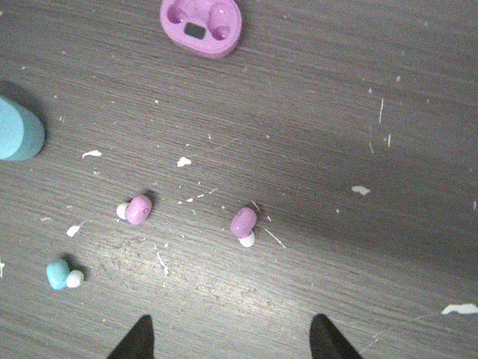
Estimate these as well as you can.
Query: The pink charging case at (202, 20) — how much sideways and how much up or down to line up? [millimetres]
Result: left 27 mm, then up 104 mm
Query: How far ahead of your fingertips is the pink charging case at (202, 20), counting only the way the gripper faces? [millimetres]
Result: 144 mm
